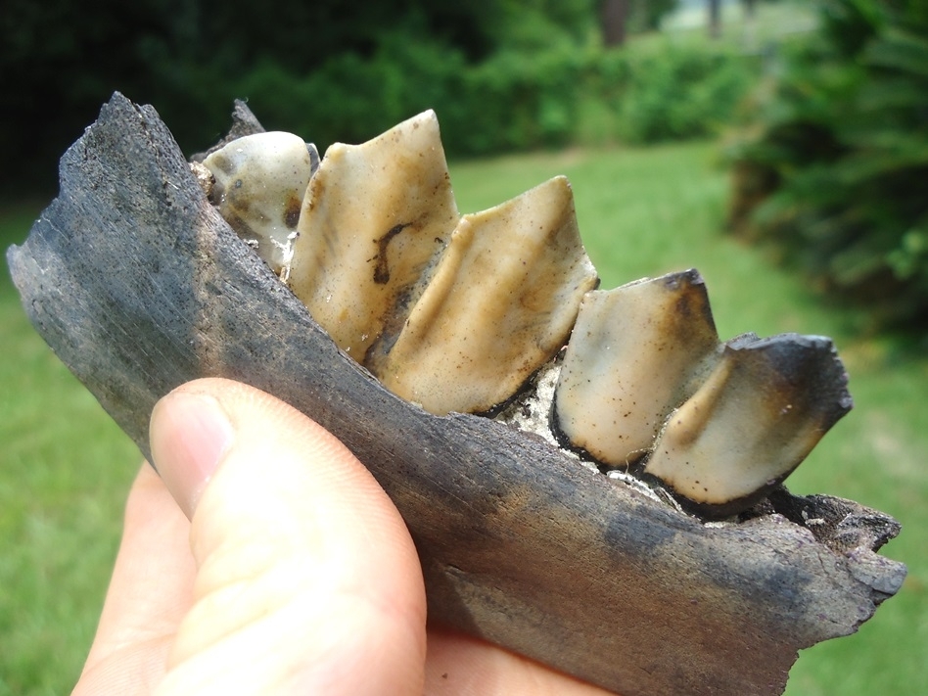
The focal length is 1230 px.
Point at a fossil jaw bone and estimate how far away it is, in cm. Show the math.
Location: (530, 307)
Edges: (226, 146), (809, 449)
Size in pixels = sqrt((809 - 226)^2 + (449 - 146)^2) = 657 px
Actual size ≈ 6.5 cm
Depth = focal length * actual size / size in pixels = 1230 * 6.5 / 657 = 12.2 cm
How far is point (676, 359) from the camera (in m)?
0.119
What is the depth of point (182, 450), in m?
0.119
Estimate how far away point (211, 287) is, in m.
0.118
